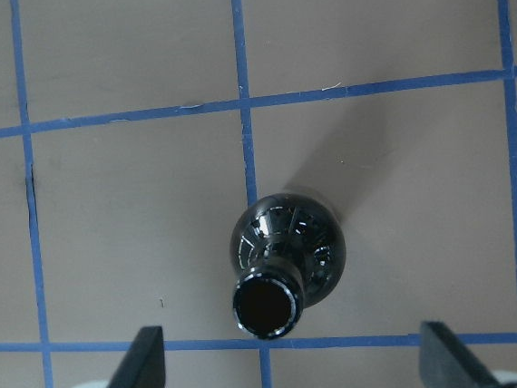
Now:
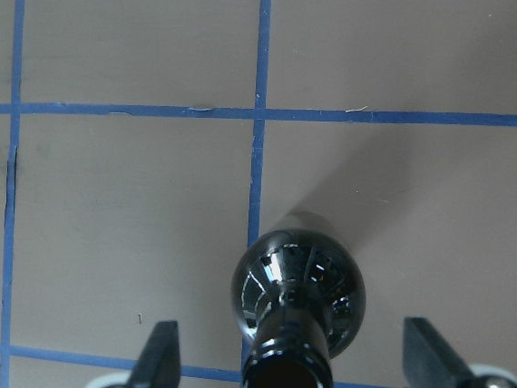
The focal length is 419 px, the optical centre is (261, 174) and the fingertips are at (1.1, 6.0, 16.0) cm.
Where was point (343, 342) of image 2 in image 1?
[329, 283]
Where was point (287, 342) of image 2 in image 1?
[265, 268]
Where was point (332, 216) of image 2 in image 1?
[322, 186]
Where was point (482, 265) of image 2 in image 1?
[464, 212]
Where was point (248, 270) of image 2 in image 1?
[241, 235]
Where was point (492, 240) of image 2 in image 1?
[470, 189]
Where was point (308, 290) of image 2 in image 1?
[293, 240]
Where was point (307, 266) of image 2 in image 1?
[291, 223]
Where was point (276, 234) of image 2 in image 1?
[263, 200]
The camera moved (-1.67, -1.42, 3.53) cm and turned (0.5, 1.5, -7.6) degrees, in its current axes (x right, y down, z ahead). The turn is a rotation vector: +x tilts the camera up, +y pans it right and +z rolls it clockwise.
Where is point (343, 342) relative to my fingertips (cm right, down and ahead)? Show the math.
Match in image 1: (329, 283)
Lens distortion: small
Without the rotation = (329, 283) rotated by (-0.5, -1.5, 7.6) degrees = (303, 294)
Disparity in y = 294 − 342 = -48 px
Pixels from centre = 294 − 174 = 120 px
Depth = (focal length × move down − pixels from centre × move ahead) / disparity = (419 × (-1.42) − 120 × 3.53) / (-48) = (-594.98 − 423.6) / (-48) = -1018.58 / (-48) = 21.2 cm
Right of the camera = (x − centre x) × depth / focal length = (343 − 261) × 21.2 / 419 = 4.1 cm
Down from the camera = (y − centre y) × depth / focal length = (342 − 174) × 21.2 / 419 = 8.5 cm
Offset = (right, down, depth) − fingertips = (4.1, 8.5, 21.2) − (1.1, 6.0, 16.0) = (3.0, 2.5, 5.2) cm
Between the fingers? no
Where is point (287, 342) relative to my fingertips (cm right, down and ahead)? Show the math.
Match in image 1: (265, 268)
Lens distortion: small
Without the rotation = (265, 268) rotated by (-0.5, -1.5, 7.6) degrees = (241, 271)
Disparity in y = 271 − 342 = -71 px
Pixels from centre = 271 − 174 = 97 px
Depth = (focal length × move down − pixels from centre × move ahead) / disparity = (419 × (-1.42) − 97 × 3.53) / (-71) = (-594.98 − 342.41) / (-71) = -937.39 / (-71) = 13.2 cm
Right of the camera = (x − centre x) × depth / focal length = (287 − 261) × 13.2 / 419 = 0.8 cm
Down from the camera = (y − centre y) × depth / focal length = (342 − 174) × 13.2 / 419 = 5.3 cm
Offset = (right, down, depth) − fingertips = (0.8, 5.3, 13.2) − (1.1, 6.0, 16.0) = (-0.3, -0.7, -2.8) cm
Between the fingers? maybe
